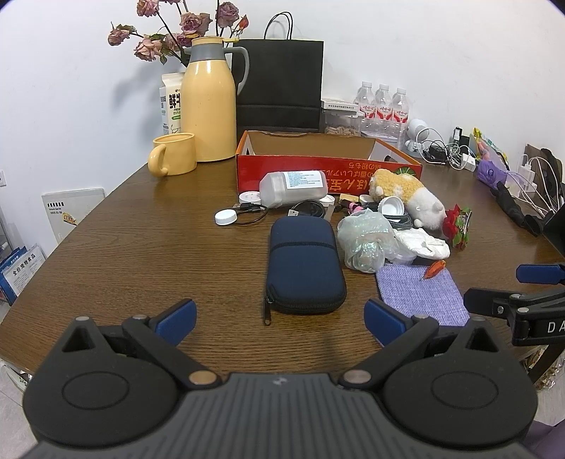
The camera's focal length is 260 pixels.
Not the length, the width: how wide is the navy zip case? Round it.
Answer:
7 cm.
Which object, the white bottle or the purple woven pouch, has more distance to the camera?
Answer:
The white bottle.
Can you tell me whether the yellow thermos or the wooden table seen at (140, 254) is closer to the camera?
Answer:
The wooden table.
Measure the straight-line distance from the navy zip case seen at (306, 270) to the purple woven pouch seen at (422, 295). Round it.
Answer:
13 cm.
